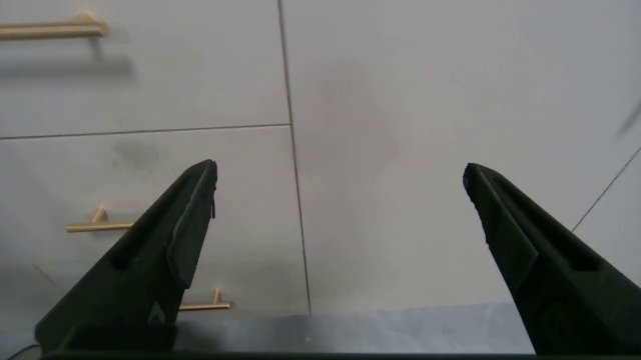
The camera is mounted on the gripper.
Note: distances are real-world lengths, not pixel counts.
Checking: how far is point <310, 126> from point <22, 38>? around 0.223 meters
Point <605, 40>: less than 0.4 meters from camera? yep
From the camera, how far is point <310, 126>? around 0.317 meters
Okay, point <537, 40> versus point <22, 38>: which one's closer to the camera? point <22, 38>
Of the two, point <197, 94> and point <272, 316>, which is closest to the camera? point <197, 94>
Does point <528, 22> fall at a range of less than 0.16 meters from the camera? nope
